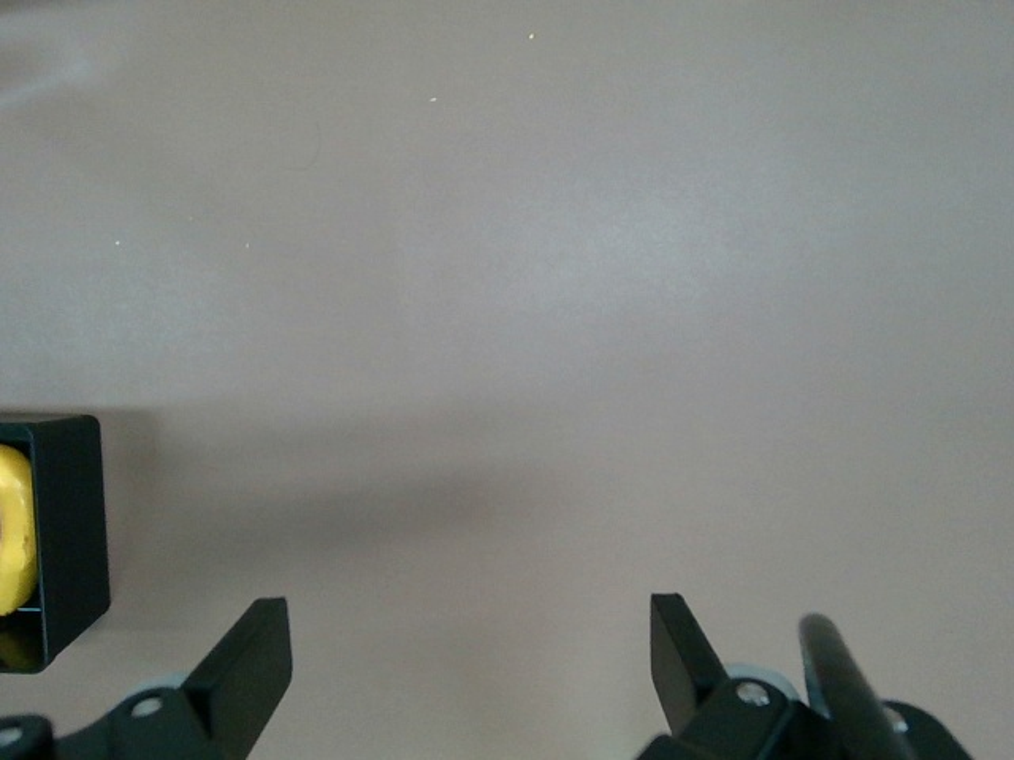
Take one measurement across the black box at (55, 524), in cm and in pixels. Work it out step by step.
Physical size ≈ 23.7 cm
Endpoints: (55, 415), (55, 656)
Size in the image = 656 - 415 = 241 px
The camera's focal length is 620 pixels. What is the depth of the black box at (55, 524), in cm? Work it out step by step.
Depth = focal length * physical size / size in the image = 620 * 23.7 / 241 = 61.0 cm
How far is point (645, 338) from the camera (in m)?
0.63
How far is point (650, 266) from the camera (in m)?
0.62
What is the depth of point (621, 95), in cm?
60.2
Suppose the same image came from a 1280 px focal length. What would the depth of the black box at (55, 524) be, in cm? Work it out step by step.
Depth = focal length * physical size / size in the image = 1280 * 23.7 / 241 = 125.9 cm
